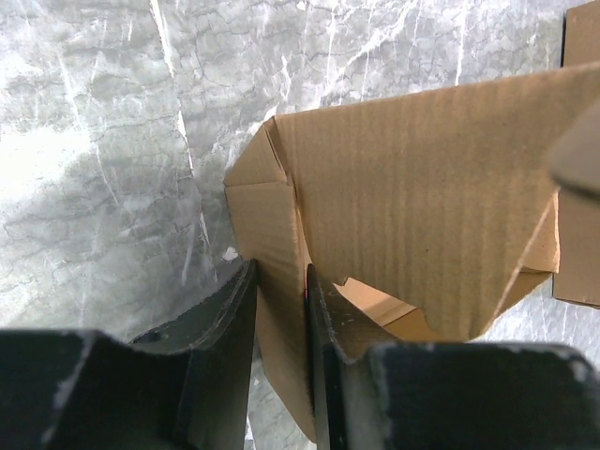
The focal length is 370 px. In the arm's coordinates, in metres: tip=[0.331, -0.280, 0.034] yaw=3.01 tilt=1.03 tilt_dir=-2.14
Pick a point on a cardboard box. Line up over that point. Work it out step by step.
Cardboard box: pixel (417, 196)
Spot straight below the gripper: (284, 270)
Gap right in the picture: about 0.000 m
Gap up in the picture: about 0.025 m
Picture right, in the arm's axes = (cos(yaw), sin(yaw)) = (cos(3.01), sin(3.01)) = (-0.991, 0.131)
Picture up, in the arm's axes = (-sin(yaw), cos(yaw)) = (-0.131, -0.991)
Move = gap right * picture right + gap up * picture up = 0.000 * (-0.991, 0.131) + 0.025 * (-0.131, -0.991) = (-0.003, -0.025) m
Target = tip + move = (0.331, -0.280) + (-0.003, -0.025) = (0.328, -0.305) m
Length of the move = sqrt((-0.003)^2 + (-0.025)^2) = 0.025 m
Lined up already (within 0.02 m)? 0.025 >= 0.02, so no
